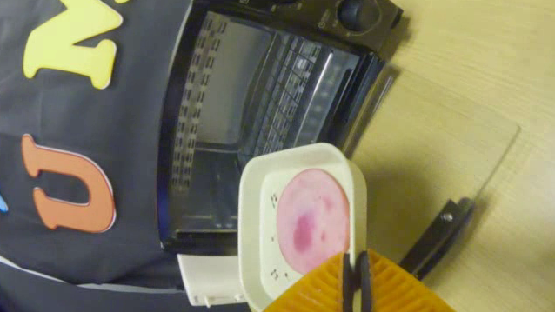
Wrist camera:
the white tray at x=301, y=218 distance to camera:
181 mm.
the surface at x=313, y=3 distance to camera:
185 mm.
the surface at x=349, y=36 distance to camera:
210 mm.
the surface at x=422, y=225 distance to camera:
203 mm.
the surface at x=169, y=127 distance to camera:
222 mm.
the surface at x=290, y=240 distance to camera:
188 mm.
